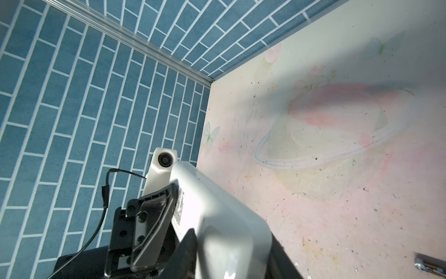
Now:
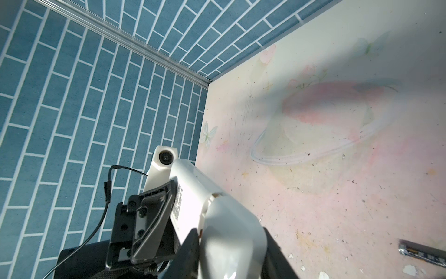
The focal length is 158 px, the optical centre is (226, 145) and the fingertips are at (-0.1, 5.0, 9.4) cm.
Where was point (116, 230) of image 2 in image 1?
[115, 237]
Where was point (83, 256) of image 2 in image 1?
[80, 264]
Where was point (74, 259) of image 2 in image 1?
[71, 267]
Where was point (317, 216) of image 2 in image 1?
[324, 224]
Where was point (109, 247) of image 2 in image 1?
[108, 254]
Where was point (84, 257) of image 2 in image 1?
[82, 264]
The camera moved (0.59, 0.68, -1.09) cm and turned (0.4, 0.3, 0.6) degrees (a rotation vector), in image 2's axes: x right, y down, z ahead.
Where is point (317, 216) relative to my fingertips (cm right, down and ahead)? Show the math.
Match in image 1: (324, 224)
Lens distortion: small
Corrected for the turn = (324, 224) rotated by (-0.4, -0.3, -0.6) degrees = (324, 224)
Parallax in y = 224 − 216 = 8 px, too small to triangulate
Depth by eye ≈ 26.0 cm
Right of the camera ≈ 14.9 cm
Down from the camera ≈ 10.9 cm
Offset = (right, down, depth) − fingertips = (14.9, 10.9, 26.0) − (-0.1, 5.0, 9.4) = (15.0, 5.9, 16.6) cm
Would closing now pinch that exact spot? no
